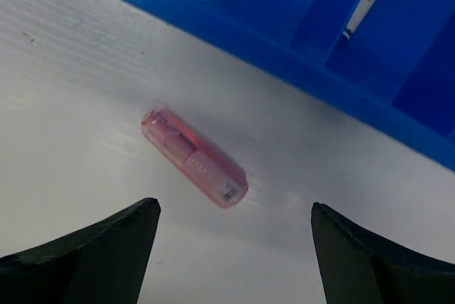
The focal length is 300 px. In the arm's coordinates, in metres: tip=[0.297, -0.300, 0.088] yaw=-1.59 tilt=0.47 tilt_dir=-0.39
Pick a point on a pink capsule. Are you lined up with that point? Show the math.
Pink capsule: at (210, 169)
Going straight down, the gripper lands at: (220, 159)
Error right in the image ≈ -0.007 m
Error up in the image ≈ -0.005 m
Image right, in the arm's axes = (cos(yaw), sin(yaw)) = (cos(-1.59), sin(-1.59)) = (-0.019, -1.000)
Image up, in the arm's axes = (-sin(yaw), cos(yaw)) = (1.000, -0.019)
Move = error right × image right + error up × image up = -0.007 × (-0.019, -1.000) + (-0.005) × (1.000, -0.019) = (-0.005, 0.007) m
New position = tip + move = (0.297, -0.300) + (-0.005, 0.007) = (0.292, -0.293) m
Distance to move = √((-0.005)² + 0.007²) = 0.009 m
Lined up (within 0.02 m)? 0.009 < 0.02, so yes
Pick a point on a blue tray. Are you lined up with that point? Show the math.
Blue tray: at (410, 73)
Going straight down, the gripper lands at: (220, 159)
Error right in the image ≈ 0.126 m
Error up in the image ≈ 0.054 m
Image right, in the arm's axes = (cos(yaw), sin(yaw)) = (cos(-1.59), sin(-1.59)) = (-0.019, -1.000)
Image up, in the arm's axes = (-sin(yaw), cos(yaw)) = (1.000, -0.019)
Move = error right × image right + error up × image up = 0.126 × (-0.019, -1.000) + 0.054 × (1.000, -0.019) = (0.052, -0.127) m
New position = tip + move = (0.297, -0.300) + (0.052, -0.127) = (0.349, -0.427) m
Distance to move = √(0.052² + (-0.127)²) = 0.137 m
Lined up (within 0.02 m)? 0.137 ≥ 0.02, so no
